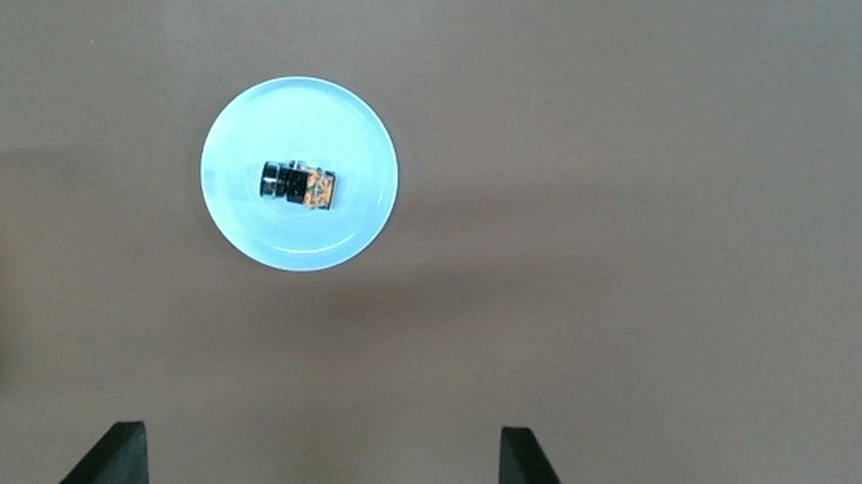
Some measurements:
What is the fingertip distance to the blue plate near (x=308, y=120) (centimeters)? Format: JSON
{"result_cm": 43.7}
